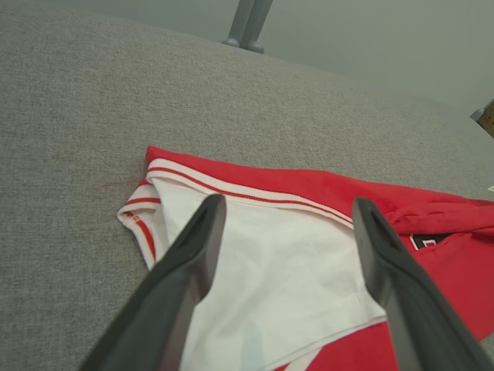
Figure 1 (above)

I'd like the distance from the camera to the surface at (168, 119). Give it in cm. In camera coordinates, the surface at (168, 119) has a depth of 24.0 cm.
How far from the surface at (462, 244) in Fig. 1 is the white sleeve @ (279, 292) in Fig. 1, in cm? The Euclidean distance from the white sleeve @ (279, 292) in Fig. 1 to the surface at (462, 244) in Fig. 1 measures 19.5 cm.
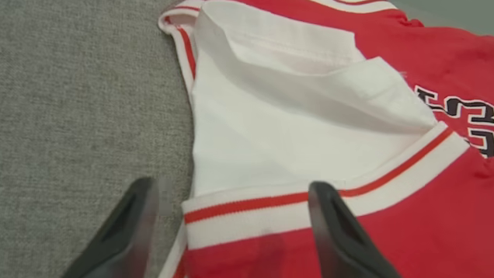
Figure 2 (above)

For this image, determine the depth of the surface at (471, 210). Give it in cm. The surface at (471, 210) lies at roughly 18.1 cm from the camera.
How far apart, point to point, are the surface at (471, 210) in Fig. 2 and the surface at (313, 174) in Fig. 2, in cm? A string stretched from the surface at (471, 210) in Fig. 2 to the surface at (313, 174) in Fig. 2 would measure 8.5 cm.
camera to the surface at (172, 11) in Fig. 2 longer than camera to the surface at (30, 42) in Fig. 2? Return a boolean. true
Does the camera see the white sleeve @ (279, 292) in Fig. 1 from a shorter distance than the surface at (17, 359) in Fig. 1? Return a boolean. false
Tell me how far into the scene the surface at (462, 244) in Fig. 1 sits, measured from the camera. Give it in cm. By my estimate, the surface at (462, 244) in Fig. 1 is 26.3 cm from the camera.
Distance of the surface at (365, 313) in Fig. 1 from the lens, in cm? The scene depth at the surface at (365, 313) in Fig. 1 is 18.2 cm.
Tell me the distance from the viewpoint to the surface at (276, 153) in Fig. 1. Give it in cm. In camera coordinates, the surface at (276, 153) in Fig. 1 has a depth of 26.0 cm.
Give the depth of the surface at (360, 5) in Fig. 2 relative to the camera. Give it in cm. Seen from the camera, the surface at (360, 5) in Fig. 2 lies at a depth of 27.3 cm.
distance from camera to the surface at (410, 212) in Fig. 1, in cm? Relative to the camera, the surface at (410, 212) in Fig. 1 sits at a depth of 25.6 cm.
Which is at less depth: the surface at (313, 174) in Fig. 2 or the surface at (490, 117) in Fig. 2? Looking at the surface at (313, 174) in Fig. 2 and the surface at (490, 117) in Fig. 2, what sits nearer the lens is the surface at (313, 174) in Fig. 2.
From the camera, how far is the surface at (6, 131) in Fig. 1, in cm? The depth of the surface at (6, 131) in Fig. 1 is 18.8 cm.
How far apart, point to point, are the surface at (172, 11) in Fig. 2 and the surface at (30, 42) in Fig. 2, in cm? The distance of the surface at (172, 11) in Fig. 2 from the surface at (30, 42) in Fig. 2 is about 6.4 cm.
